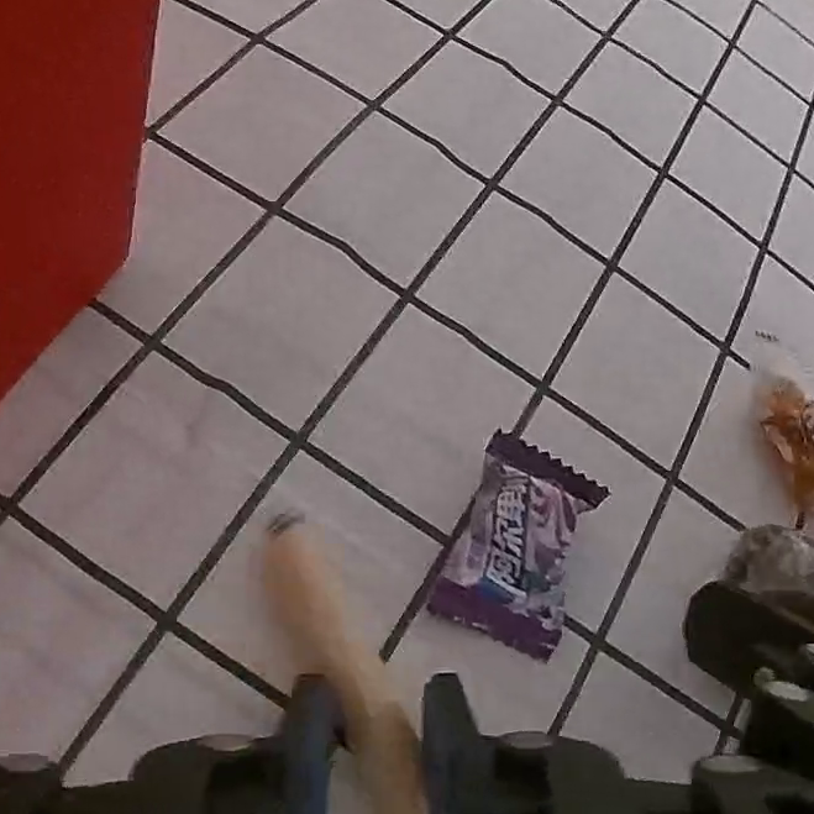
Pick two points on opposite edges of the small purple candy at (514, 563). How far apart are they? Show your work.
True span ≈ 3.9 cm
Edge pixels: (487, 633), (555, 459)
Span in the image = sqrt((555 - 487)^2 + (633 - 459)^2) = 187 px
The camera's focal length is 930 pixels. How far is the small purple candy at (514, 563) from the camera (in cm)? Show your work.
Depth = focal length * true span / span in the image = 930 * 3.9 / 187 = 19.4 cm
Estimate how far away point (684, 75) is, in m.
0.281
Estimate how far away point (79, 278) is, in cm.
17.9
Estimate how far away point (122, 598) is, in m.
0.169
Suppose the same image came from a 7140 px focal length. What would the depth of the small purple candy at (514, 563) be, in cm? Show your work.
Depth = focal length * true span / span in the image = 7140 * 3.9 / 187 = 148.9 cm
